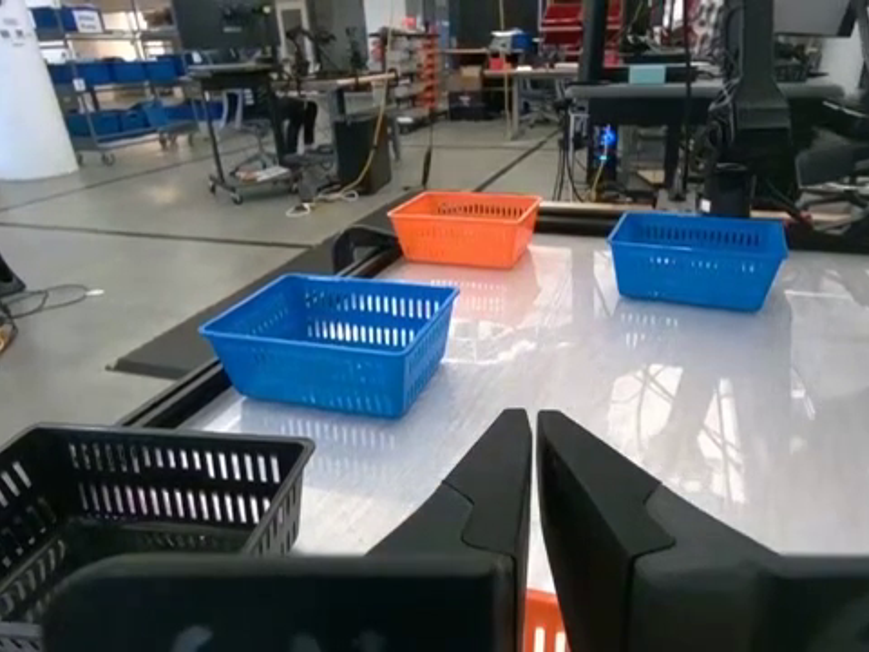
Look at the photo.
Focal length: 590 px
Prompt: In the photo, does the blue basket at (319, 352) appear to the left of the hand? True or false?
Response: true

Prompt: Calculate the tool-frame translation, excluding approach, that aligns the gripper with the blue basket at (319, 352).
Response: It's 135 mm left and 113 mm down.

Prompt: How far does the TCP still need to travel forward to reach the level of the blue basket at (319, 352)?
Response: 324 mm in the pointing direction.

